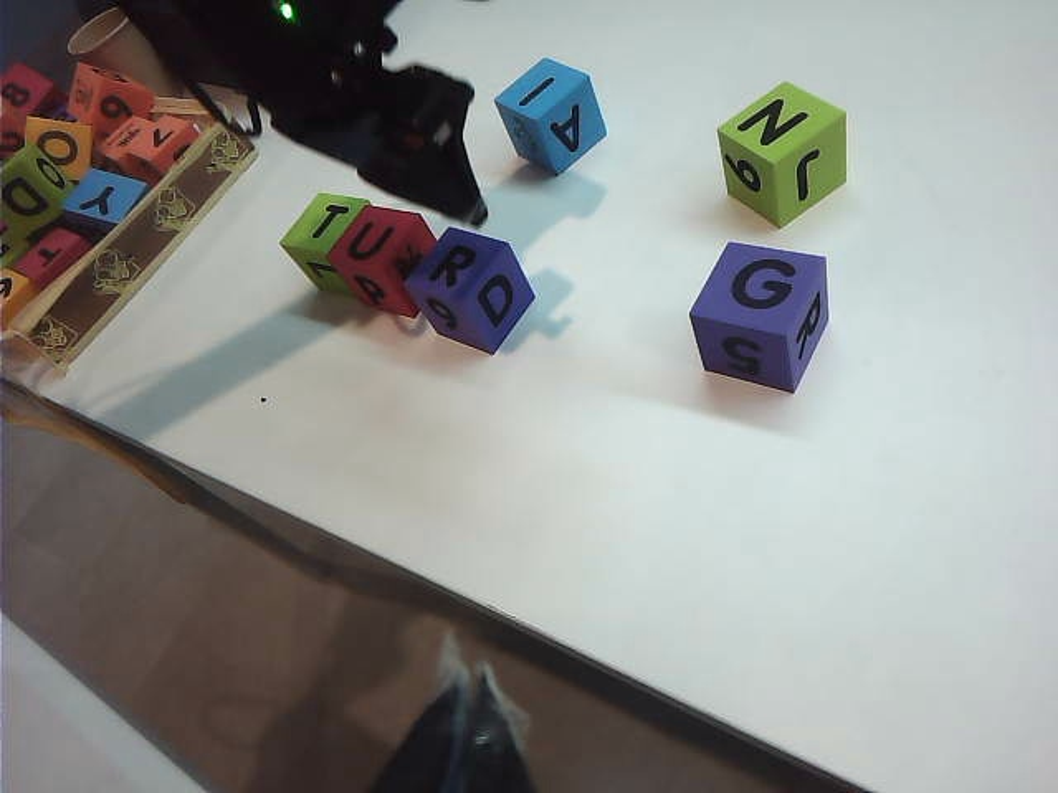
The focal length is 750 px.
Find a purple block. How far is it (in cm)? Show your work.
Position in the image: (757, 313)
Endpoints: (743, 379), (776, 249)
Span in the image = √((776 - 743)² + (379 - 249)²) = 134 px
True span ≈ 6.9 cm
Depth = focal length · true span / span in the image = 750 · 6.9 / 134 = 38.6 cm
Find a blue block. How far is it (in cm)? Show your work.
Position in the image: (549, 108)
Endpoints: (520, 76), (585, 151)
Span in the image = √((585 - 520)² + (151 - 76)²) = 99 px
True span ≈ 6.9 cm
Depth = focal length · true span / span in the image = 750 · 6.9 / 99 = 52.3 cm
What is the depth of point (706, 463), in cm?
38.6
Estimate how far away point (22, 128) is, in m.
0.68
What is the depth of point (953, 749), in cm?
28.7
